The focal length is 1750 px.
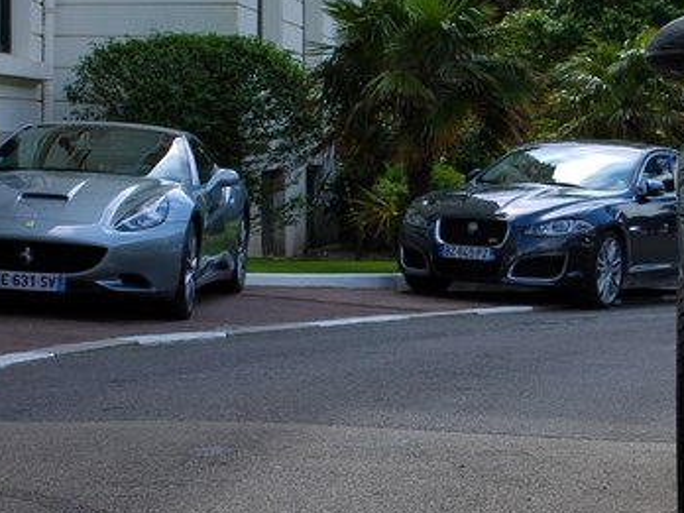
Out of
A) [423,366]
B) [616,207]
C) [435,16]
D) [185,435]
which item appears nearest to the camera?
[185,435]

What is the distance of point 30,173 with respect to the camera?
1217 cm

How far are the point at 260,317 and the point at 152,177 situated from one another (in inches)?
48.6

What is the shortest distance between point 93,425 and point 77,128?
649 cm

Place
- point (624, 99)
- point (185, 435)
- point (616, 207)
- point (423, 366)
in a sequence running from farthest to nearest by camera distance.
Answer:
point (624, 99) > point (616, 207) > point (423, 366) > point (185, 435)

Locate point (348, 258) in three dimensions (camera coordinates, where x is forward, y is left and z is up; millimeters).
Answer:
(22193, -88, -25)

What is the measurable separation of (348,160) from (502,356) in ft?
35.8

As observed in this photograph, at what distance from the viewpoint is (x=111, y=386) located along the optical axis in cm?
813

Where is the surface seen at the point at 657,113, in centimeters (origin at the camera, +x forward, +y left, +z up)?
(2262, -412, 188)

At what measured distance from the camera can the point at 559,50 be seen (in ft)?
133

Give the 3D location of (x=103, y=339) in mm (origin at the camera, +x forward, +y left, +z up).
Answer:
(10420, 1408, -488)

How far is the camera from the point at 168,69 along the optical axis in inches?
748

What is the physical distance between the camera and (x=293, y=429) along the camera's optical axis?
6665mm

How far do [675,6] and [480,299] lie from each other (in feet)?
85.4

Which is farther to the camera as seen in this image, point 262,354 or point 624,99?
point 624,99

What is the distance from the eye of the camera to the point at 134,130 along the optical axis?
13041 mm

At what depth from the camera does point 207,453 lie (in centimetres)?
609

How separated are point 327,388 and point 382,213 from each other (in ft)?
43.0

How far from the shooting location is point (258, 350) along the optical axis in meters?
9.82

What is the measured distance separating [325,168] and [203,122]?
6.82 meters

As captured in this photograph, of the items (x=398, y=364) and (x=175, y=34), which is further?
(x=175, y=34)

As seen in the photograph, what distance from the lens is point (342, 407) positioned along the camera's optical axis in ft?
24.1

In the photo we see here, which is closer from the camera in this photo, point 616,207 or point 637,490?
point 637,490
